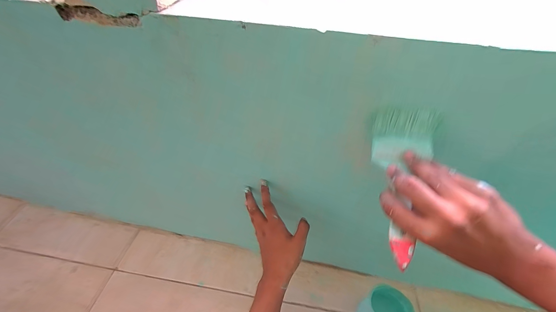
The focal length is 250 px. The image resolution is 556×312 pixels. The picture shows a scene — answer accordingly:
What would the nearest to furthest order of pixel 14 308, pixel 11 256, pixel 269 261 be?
pixel 269 261 → pixel 14 308 → pixel 11 256

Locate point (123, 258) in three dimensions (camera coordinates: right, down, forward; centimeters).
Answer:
(-42.6, 28.4, 69.2)

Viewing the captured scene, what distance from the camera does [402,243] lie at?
0.255 meters

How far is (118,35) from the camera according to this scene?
1.463 feet

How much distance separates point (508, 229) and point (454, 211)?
0.054 meters

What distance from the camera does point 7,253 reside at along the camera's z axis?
0.711 m

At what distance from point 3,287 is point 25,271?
0.046 meters

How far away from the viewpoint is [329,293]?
635mm

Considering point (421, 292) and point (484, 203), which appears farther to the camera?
point (421, 292)

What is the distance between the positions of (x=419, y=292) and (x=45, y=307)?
3.071ft

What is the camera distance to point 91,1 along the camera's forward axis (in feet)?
0.987

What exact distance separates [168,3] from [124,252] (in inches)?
26.53

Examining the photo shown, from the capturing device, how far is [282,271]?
0.398m

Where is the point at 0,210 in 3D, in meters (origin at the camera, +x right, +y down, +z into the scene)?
(-0.897, 0.175, 0.812)

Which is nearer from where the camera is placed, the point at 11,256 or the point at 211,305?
the point at 211,305

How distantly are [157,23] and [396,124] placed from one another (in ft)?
1.046

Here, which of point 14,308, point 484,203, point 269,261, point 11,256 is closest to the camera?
point 484,203

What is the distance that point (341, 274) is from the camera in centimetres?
66.0

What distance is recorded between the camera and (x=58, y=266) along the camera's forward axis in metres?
0.665

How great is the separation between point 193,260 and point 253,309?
0.365m

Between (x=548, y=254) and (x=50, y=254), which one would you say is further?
(x=50, y=254)

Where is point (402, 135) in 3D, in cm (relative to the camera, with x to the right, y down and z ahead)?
(15.7, -2.6, 31.8)

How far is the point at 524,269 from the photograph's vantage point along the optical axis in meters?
0.223
